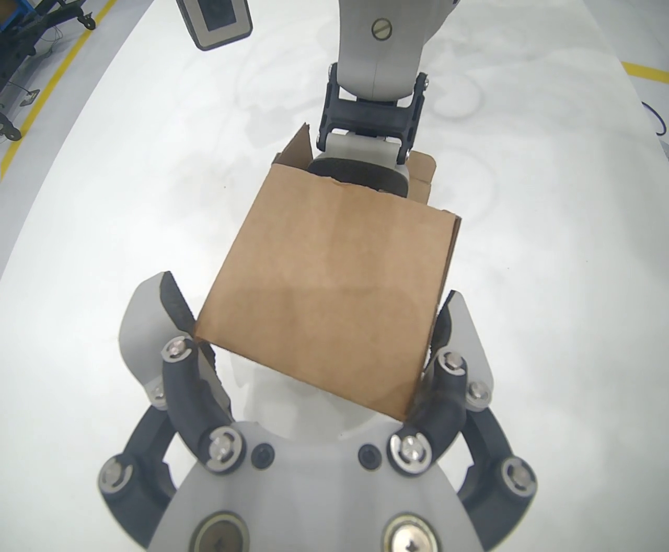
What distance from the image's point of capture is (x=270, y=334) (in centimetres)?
8.9

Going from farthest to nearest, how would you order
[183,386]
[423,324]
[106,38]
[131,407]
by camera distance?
[106,38]
[131,407]
[423,324]
[183,386]

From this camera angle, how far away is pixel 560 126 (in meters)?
0.20

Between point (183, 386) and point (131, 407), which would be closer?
point (183, 386)

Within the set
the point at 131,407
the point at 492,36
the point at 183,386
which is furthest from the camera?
the point at 492,36

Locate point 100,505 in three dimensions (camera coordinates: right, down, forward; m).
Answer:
(-0.138, 0.142, 0.139)

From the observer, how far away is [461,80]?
0.22m

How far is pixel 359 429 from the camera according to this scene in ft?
0.48

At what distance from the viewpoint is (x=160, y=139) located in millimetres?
221

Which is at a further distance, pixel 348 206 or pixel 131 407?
pixel 131 407

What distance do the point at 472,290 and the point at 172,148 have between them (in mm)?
271

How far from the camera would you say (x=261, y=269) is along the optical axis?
3.75 inches

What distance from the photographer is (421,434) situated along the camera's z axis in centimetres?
6.2

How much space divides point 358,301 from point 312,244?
0.092 feet

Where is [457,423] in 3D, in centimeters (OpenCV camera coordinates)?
(3.7, 3.8, 6.5)

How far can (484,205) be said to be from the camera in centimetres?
18.5

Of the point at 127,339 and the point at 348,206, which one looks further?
the point at 348,206

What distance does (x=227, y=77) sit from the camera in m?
0.24

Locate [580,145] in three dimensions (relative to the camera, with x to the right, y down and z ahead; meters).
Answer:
(0.227, -0.117, 0.196)

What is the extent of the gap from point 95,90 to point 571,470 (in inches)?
20.79

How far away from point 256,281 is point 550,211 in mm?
223

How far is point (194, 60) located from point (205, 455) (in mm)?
354

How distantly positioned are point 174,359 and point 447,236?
0.348 ft
